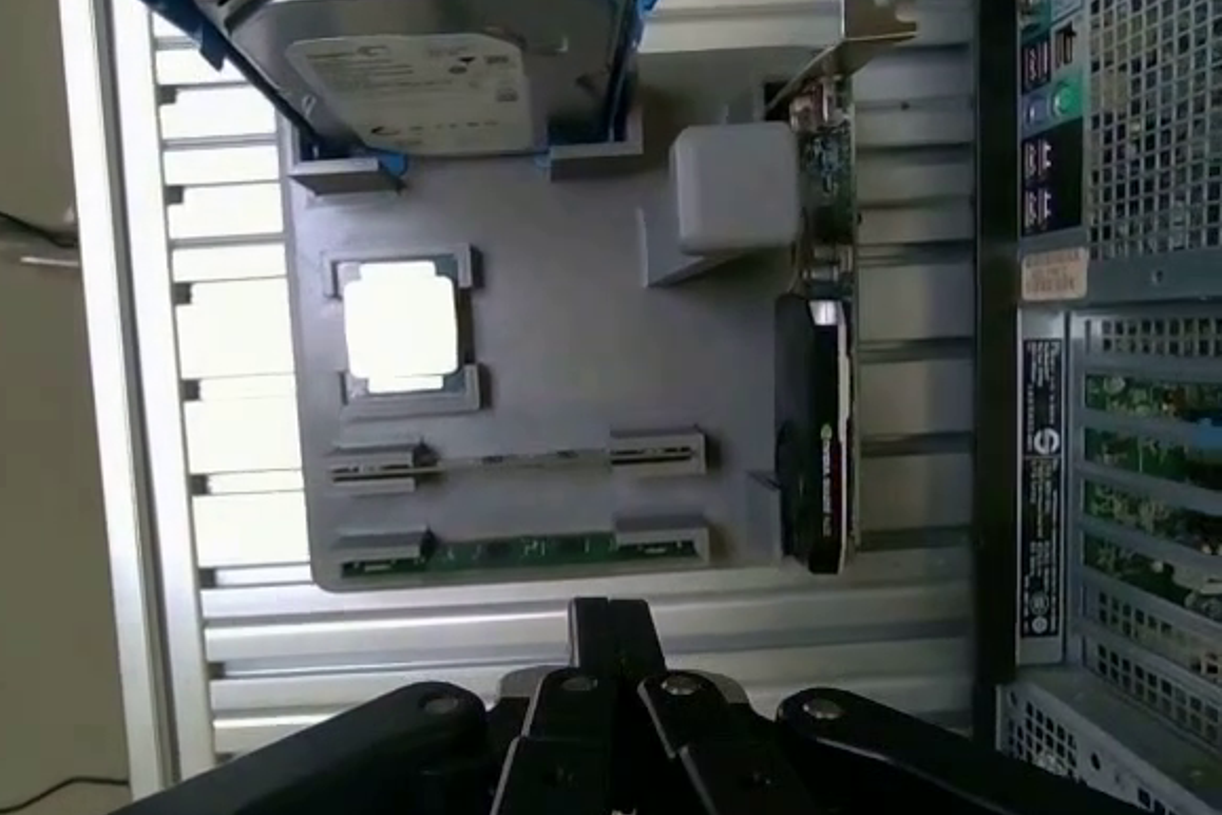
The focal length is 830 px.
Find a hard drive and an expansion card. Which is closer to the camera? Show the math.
Hard drive: pixel (444, 49), depth ≈ 21.6 cm
Expansion card: pixel (813, 408), depth ≈ 26.3 cm
Compare the depths: 21.6 < 26.3
Closer: hard drive
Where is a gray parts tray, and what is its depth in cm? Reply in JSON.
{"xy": [568, 334], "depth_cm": 33.3}
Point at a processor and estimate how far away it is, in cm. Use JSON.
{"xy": [399, 328], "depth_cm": 31.9}
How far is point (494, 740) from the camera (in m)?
0.104
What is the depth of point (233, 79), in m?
0.336
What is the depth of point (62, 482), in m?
1.185
